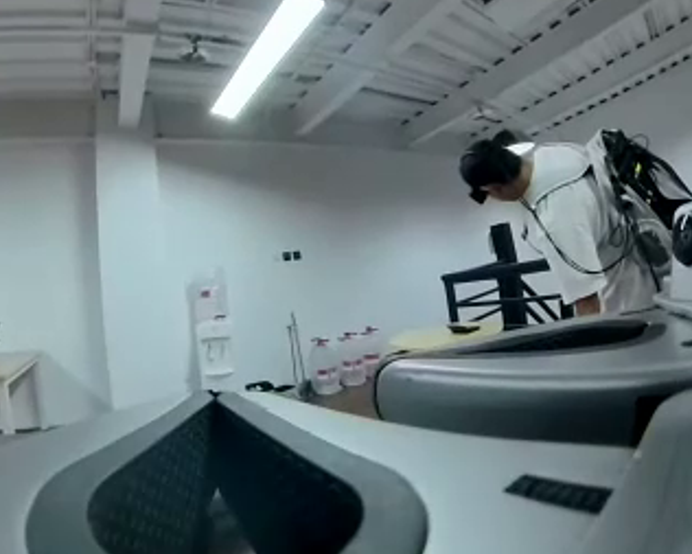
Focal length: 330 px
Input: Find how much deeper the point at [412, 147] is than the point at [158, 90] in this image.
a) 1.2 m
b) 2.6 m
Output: b
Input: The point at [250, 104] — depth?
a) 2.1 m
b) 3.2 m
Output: b
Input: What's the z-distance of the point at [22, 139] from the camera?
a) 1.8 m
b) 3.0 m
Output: a
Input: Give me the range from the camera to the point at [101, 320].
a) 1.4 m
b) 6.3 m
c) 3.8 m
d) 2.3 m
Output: d
